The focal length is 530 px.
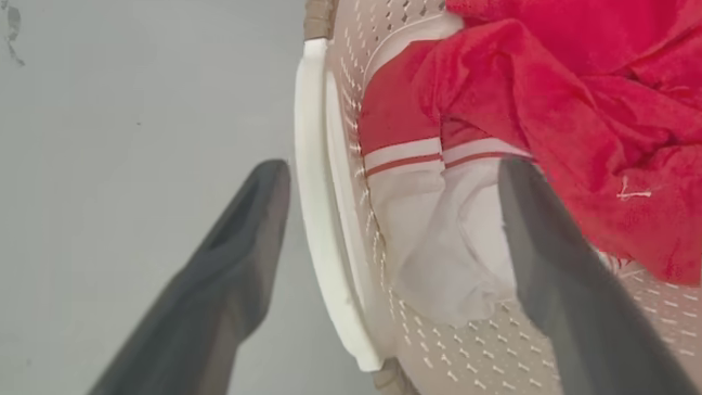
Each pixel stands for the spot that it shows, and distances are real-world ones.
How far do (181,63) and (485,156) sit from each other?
219mm

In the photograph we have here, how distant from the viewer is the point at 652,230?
0.30m

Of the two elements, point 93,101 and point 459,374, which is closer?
point 459,374

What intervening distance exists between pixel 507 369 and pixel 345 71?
16.7cm

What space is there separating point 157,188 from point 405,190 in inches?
6.99

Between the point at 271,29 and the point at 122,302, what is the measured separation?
21.1cm

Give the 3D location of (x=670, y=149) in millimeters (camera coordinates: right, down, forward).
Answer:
(188, -28, 294)

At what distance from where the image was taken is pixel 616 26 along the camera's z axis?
0.29 metres

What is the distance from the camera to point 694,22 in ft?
0.92

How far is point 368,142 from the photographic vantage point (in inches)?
12.50

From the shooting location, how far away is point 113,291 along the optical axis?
1.260ft

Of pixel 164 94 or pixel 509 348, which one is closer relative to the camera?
pixel 509 348

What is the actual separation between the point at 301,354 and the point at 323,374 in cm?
2.0

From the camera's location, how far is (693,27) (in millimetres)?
283

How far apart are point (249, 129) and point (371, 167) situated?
0.11 metres

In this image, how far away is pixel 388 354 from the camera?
0.21 metres

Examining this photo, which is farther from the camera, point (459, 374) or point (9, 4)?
point (9, 4)

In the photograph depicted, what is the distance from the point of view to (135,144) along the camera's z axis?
14.90 inches

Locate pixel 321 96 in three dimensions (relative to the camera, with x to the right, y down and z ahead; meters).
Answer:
(-0.011, -0.038, 0.200)

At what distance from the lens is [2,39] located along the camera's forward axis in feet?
1.24

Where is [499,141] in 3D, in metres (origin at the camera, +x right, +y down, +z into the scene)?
(0.086, -0.032, 0.299)
